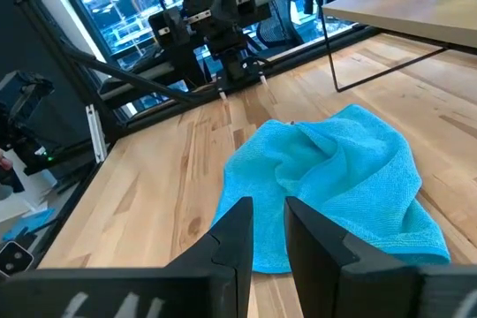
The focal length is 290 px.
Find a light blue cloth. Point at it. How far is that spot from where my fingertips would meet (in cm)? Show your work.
Where the fingertips would meet: pixel (272, 207), depth ≈ 10.9 cm
Light blue cloth: pixel (336, 162), depth ≈ 29.9 cm
Ahead = object depth - fingertip depth = 29.9 - 10.9 = 19.0 cm
Right of the fingertips ≈ 8.6 cm
Down from the fingertips ≈ -1.5 cm
Distance = √(ahead² + right² + down²) = √(19.0² + 8.6² + (-1.5)²) = 20.9 cm
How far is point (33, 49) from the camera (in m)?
2.635
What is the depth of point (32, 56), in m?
2.622
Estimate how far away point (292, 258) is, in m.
0.092
